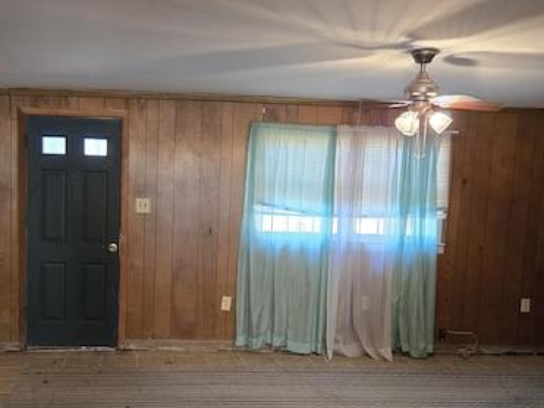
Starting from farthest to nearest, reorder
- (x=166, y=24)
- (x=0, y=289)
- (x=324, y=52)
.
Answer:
(x=0, y=289)
(x=324, y=52)
(x=166, y=24)

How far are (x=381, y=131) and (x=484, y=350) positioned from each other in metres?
2.13

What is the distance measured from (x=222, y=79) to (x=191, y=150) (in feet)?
2.81

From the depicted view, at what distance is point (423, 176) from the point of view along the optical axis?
5.02 metres

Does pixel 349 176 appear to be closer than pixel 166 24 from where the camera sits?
No

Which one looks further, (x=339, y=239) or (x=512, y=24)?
(x=339, y=239)

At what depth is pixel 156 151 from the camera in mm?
4751

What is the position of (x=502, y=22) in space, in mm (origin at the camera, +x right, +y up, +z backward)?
(962, 760, -2735)

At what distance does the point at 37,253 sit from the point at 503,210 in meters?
3.94

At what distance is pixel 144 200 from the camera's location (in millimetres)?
4742

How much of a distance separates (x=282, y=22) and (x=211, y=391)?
242 centimetres

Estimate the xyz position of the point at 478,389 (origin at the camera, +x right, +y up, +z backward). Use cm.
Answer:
(147, -134, -435)

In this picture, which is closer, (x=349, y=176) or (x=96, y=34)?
(x=96, y=34)

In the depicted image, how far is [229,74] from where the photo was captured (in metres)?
3.92

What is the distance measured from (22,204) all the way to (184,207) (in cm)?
130

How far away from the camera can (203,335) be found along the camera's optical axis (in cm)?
488

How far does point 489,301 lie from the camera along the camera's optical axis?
17.5ft

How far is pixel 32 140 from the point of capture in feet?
14.8

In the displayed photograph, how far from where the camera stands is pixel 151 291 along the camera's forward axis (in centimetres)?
476

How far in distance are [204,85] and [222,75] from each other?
443mm

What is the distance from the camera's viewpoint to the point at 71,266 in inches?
181

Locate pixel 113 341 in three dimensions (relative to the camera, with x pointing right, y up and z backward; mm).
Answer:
(-1312, -1135, -4688)

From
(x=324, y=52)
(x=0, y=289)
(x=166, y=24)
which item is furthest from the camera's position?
(x=0, y=289)
